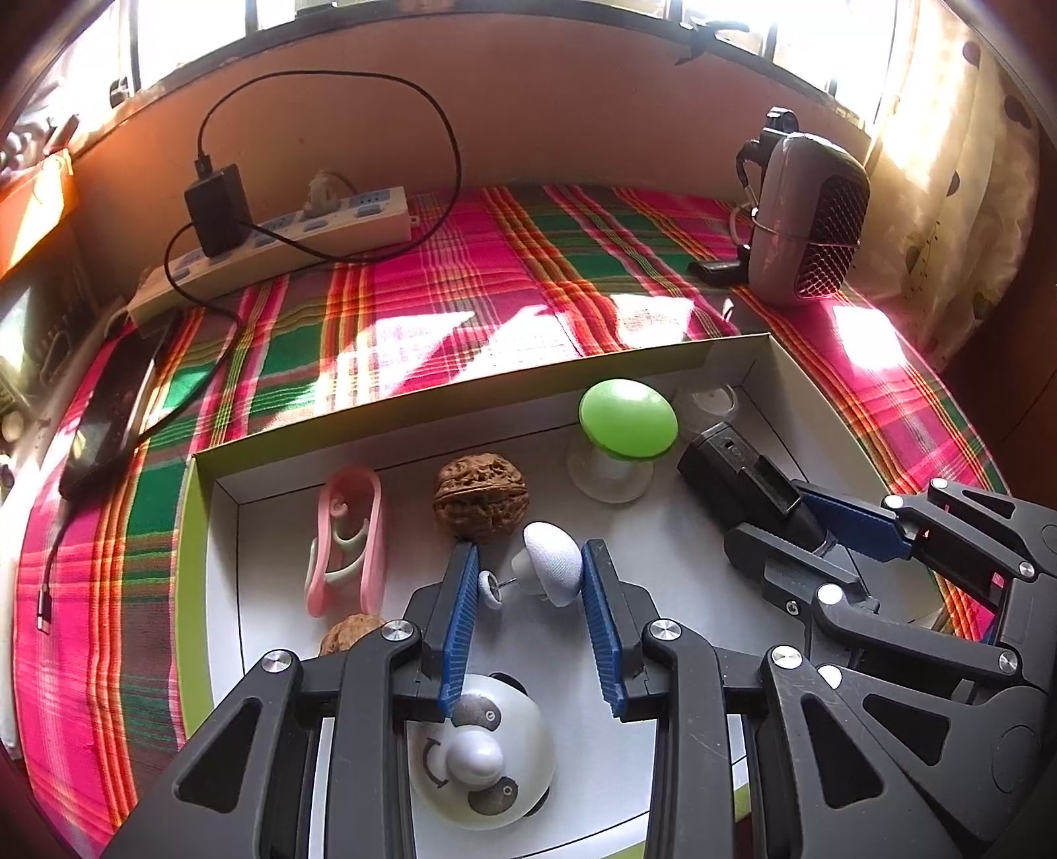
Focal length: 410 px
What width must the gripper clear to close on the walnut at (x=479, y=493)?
2.9 centimeters
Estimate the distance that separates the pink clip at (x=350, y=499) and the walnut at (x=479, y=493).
4.4 centimeters
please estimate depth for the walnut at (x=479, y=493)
11.8 centimeters
